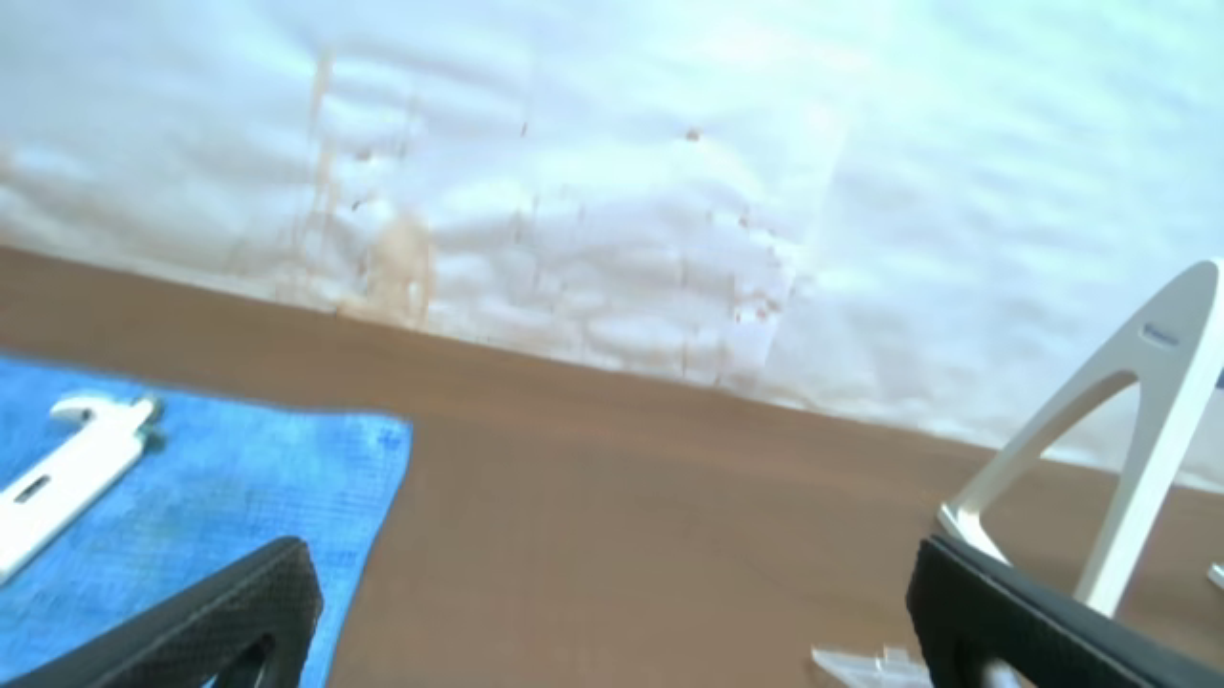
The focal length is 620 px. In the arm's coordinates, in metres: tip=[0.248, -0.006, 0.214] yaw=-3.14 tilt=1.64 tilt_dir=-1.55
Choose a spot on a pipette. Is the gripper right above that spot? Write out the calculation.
Pipette: pixel (56, 486)
Spot straight below the gripper: below the picture
Error right in the picture ≈ -0.260 m
Error up in the picture ≈ 0.181 m
Picture right, in the arm's axes = (cos(yaw), sin(yaw)) = (cos(-3.14), sin(-3.14)) = (-1.000, -0.002)
Picture up, in the arm's axes = (-sin(yaw), cos(yaw)) = (0.002, -1.000)
Move = error right × picture right + error up × picture up = -0.260 × (-1.000, -0.002) + 0.181 × (0.002, -1.000) = (0.260, -0.180) m
Target = tip + move = (0.248, -0.006) + (0.260, -0.180) = (0.508, -0.186) m
Distance to move = √(0.260² + (-0.180)²) = 0.316 m
Lined up (within 0.02 m)? 0.316 ≥ 0.02, so no
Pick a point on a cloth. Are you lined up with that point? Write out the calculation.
Cloth: pixel (228, 507)
Spot straight below the gripper: below the picture
Error right in the picture ≈ -0.184 m
Error up in the picture ≈ 0.210 m
Picture right, in the arm's axes = (cos(yaw), sin(yaw)) = (cos(-3.14), sin(-3.14)) = (-1.000, -0.002)
Picture up, in the arm's axes = (-sin(yaw), cos(yaw)) = (0.002, -1.000)
Move = error right × picture right + error up × picture up = -0.184 × (-1.000, -0.002) + 0.210 × (0.002, -1.000) = (0.184, -0.210) m
Target = tip + move = (0.248, -0.006) + (0.184, -0.210) = (0.432, -0.216) m
Distance to move = √(0.184² + (-0.210)²) = 0.279 m
Lined up (within 0.02 m)? 0.279 ≥ 0.02, so no
